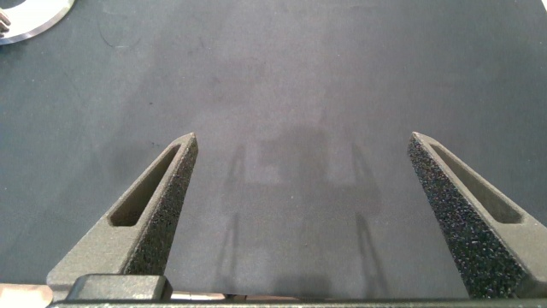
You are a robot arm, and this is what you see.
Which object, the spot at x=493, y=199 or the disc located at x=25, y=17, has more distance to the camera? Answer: disc located at x=25, y=17
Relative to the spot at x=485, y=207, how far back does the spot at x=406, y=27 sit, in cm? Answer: 21.1
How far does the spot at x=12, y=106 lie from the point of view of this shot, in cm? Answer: 27.1
